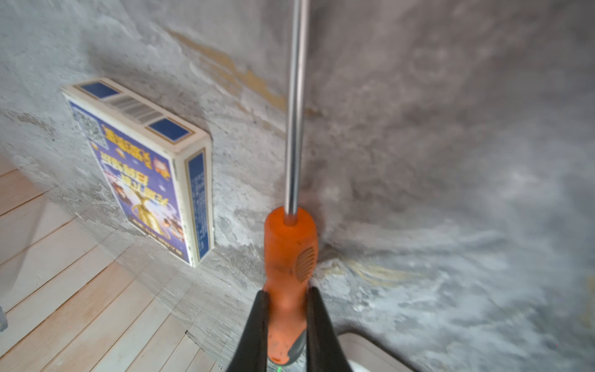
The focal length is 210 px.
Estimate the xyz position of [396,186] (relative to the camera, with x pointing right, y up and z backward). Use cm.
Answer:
(3.3, -0.1, -6.0)

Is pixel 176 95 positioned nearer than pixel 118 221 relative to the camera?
Yes

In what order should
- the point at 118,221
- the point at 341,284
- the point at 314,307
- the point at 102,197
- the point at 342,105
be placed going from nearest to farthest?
1. the point at 342,105
2. the point at 314,307
3. the point at 341,284
4. the point at 102,197
5. the point at 118,221

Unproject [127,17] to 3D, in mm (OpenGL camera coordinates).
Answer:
(-52, 52, -70)

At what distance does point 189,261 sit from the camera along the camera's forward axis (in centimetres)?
12.5

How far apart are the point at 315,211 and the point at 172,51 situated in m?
0.072

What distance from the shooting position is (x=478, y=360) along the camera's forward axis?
0.283 ft

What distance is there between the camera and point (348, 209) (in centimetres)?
7.3

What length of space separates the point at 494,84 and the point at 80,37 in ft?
0.459

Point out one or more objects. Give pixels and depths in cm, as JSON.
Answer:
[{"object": "orange-handled screwdriver", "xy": [290, 251], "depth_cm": 7.1}]

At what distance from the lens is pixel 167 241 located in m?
0.122

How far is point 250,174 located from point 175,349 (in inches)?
27.51

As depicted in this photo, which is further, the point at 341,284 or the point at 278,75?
the point at 341,284

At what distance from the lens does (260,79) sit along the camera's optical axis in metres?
0.060

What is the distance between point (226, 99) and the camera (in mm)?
69

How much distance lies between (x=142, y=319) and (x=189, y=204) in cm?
60.1

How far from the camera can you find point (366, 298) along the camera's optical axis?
9.8 cm

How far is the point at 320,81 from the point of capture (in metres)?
0.054
